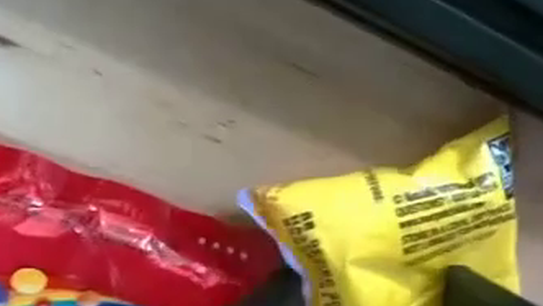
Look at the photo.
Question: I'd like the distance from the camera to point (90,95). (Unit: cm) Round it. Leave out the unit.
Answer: 11

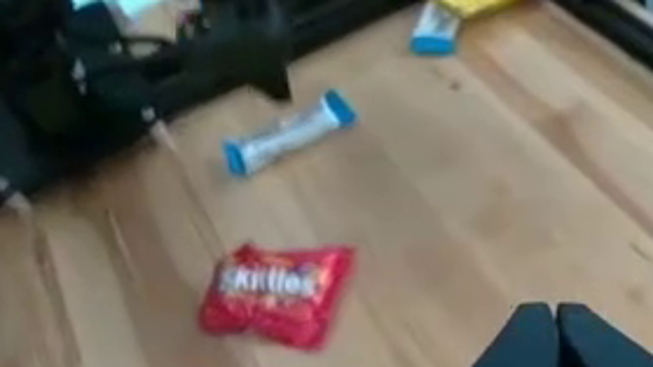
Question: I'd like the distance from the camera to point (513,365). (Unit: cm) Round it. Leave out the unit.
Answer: 8

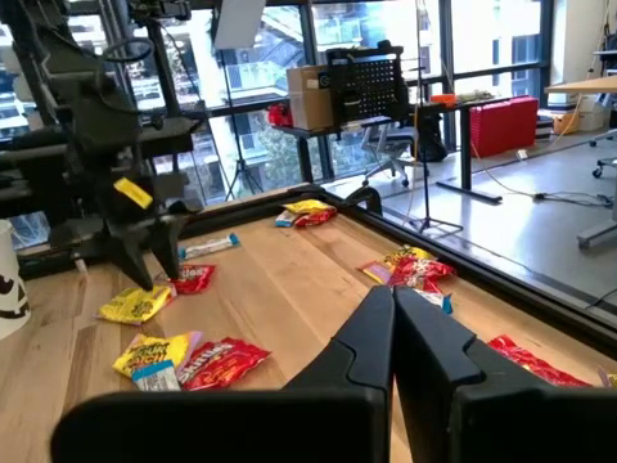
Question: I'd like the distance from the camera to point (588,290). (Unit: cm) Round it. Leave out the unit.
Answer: 183

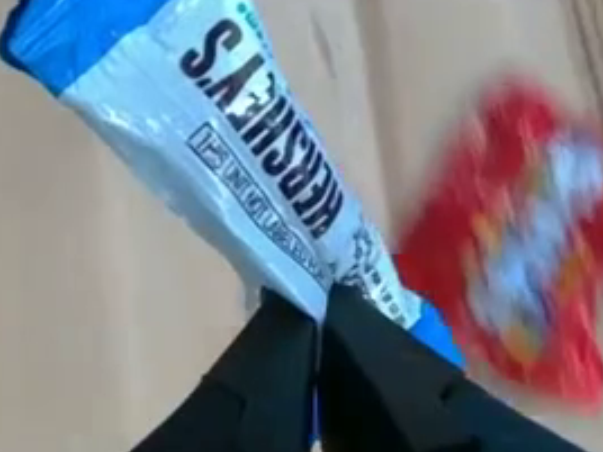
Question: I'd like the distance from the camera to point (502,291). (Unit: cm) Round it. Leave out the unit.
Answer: 21

